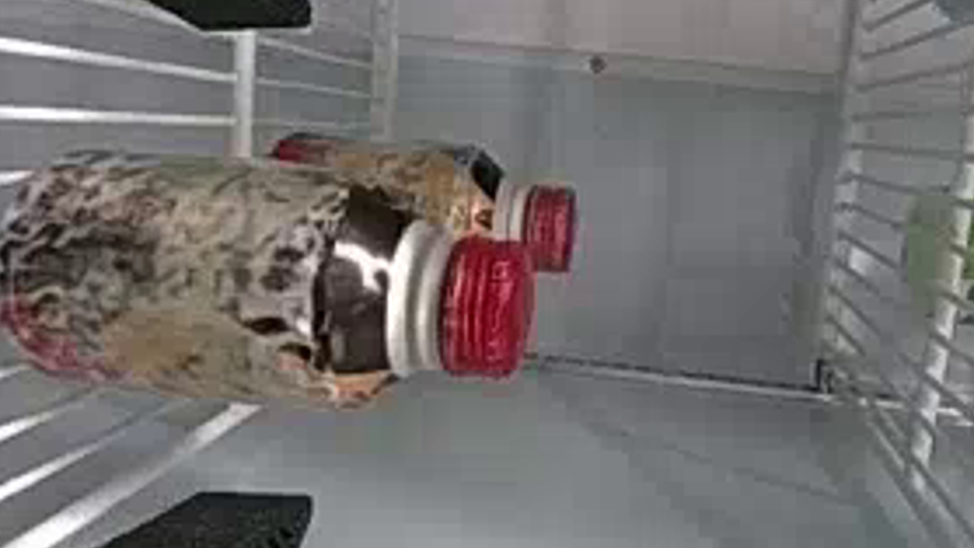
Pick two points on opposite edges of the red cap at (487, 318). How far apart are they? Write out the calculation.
True span: about 3.5 cm
Opposite edges: (487, 239), (487, 375)
Span in the image = 375 - 239 = 136 px
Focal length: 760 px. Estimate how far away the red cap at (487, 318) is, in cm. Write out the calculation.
Depth = focal length * true span / span in the image = 760 * 3.5 / 136 = 19.6 cm
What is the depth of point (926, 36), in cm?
33.3
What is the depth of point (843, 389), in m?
0.44
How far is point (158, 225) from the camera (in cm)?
18.3
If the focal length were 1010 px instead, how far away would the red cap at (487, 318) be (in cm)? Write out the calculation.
Depth = focal length * true span / span in the image = 1010 * 3.5 / 136 = 26.0 cm
